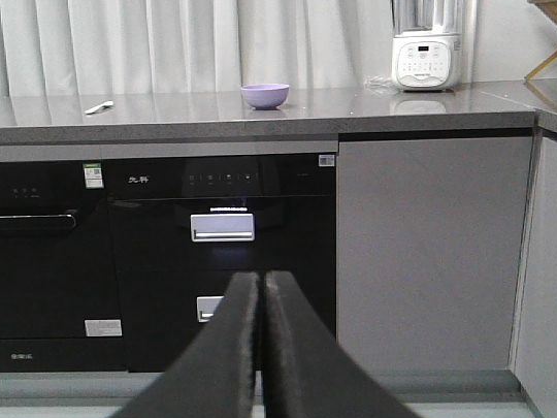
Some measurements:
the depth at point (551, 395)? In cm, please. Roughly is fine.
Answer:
122 cm.
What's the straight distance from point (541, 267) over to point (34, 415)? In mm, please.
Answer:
1390 mm.
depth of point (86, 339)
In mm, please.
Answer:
1424 mm.
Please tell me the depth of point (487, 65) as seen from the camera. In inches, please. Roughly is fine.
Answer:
69 in.
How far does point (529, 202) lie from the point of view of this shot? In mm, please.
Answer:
1269 mm.
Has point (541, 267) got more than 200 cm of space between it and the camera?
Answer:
No.
